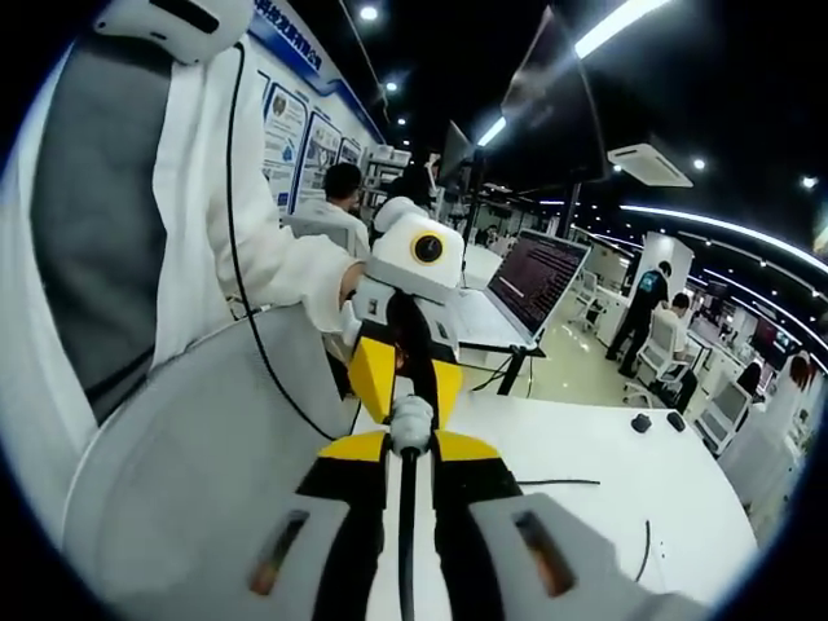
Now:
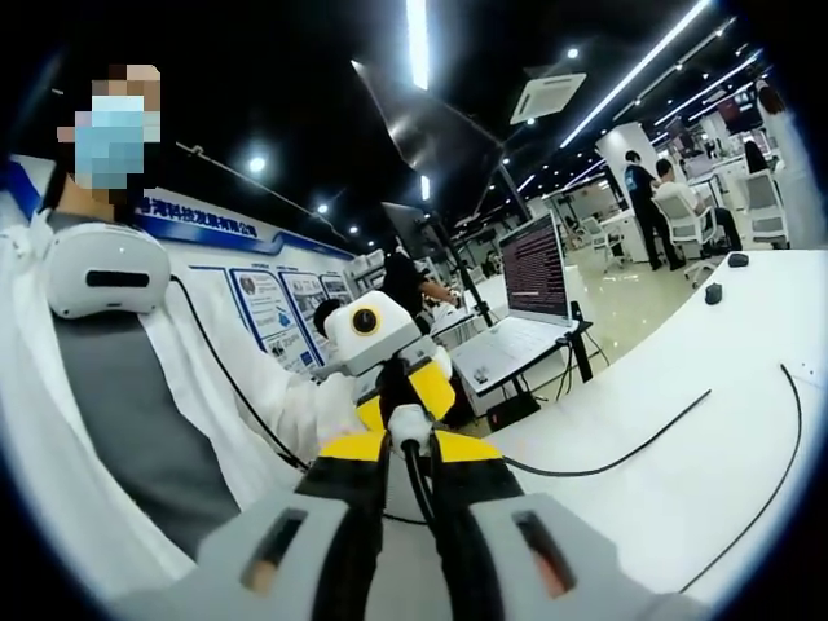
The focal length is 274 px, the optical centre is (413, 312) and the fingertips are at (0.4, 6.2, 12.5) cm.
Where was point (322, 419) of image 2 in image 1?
[285, 273]
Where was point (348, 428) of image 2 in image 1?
[310, 303]
